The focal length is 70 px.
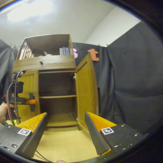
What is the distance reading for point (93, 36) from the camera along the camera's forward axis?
70.61 inches

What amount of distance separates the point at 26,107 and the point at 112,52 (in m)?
1.452

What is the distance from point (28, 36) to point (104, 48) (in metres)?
2.105

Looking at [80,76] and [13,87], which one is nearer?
[13,87]

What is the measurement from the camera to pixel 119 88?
0.971 m

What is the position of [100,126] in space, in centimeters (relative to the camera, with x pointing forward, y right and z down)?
(9.2, 3.4, 7.8)

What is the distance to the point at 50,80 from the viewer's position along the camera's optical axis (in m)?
0.802

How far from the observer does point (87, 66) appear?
347mm

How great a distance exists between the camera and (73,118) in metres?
0.684

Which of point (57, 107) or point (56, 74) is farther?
point (57, 107)

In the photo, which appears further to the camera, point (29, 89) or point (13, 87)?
point (29, 89)

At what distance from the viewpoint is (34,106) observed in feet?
1.252

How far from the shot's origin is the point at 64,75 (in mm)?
693

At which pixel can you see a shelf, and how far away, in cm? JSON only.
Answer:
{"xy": [57, 96], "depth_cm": 52.1}

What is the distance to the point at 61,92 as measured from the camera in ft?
2.713

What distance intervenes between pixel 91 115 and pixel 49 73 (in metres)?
0.527

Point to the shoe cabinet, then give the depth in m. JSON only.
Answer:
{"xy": [47, 65], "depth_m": 0.492}

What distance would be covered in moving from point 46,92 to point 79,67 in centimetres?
56.3

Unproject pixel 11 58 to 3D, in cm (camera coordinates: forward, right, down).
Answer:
(61.6, -94.9, -38.7)
